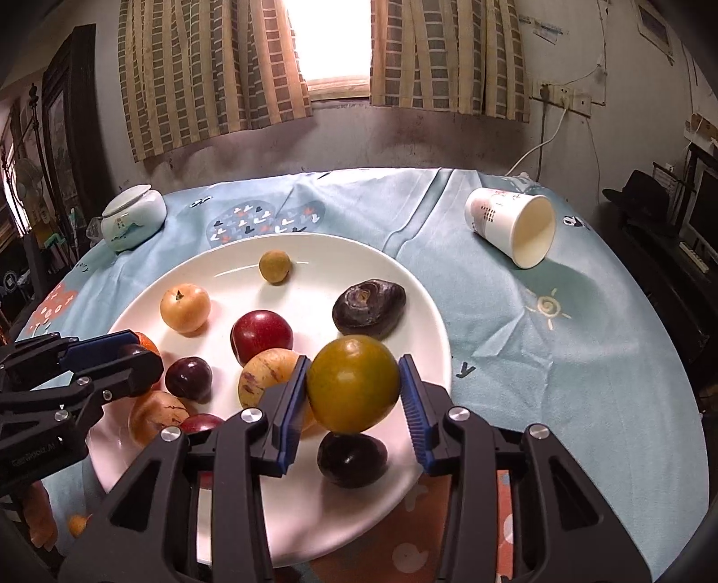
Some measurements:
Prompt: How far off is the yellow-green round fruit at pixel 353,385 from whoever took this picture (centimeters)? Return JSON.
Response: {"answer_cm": 9.4}

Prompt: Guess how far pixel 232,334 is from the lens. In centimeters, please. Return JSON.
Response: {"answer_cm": 15.5}

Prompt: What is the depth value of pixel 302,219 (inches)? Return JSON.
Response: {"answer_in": 13.1}

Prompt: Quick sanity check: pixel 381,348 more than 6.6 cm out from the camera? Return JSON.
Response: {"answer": true}

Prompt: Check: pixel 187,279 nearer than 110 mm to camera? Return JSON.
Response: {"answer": false}

